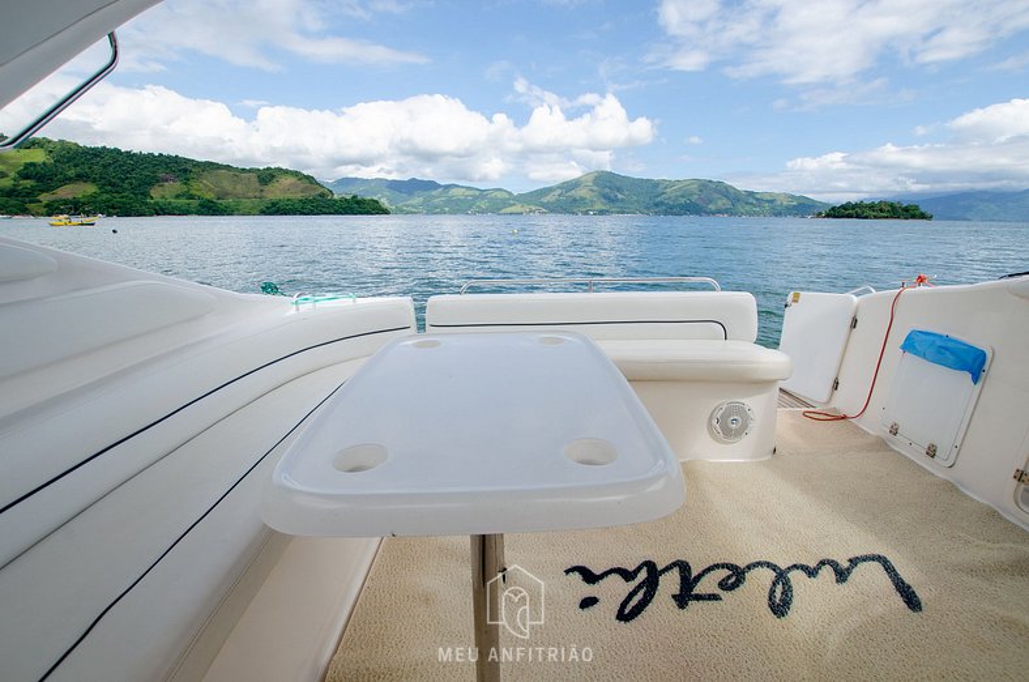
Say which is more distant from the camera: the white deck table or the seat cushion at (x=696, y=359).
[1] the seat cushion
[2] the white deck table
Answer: [1]
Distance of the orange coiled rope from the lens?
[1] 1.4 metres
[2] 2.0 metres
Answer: [2]
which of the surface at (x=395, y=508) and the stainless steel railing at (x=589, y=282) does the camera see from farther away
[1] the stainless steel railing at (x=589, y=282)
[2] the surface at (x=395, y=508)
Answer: [1]
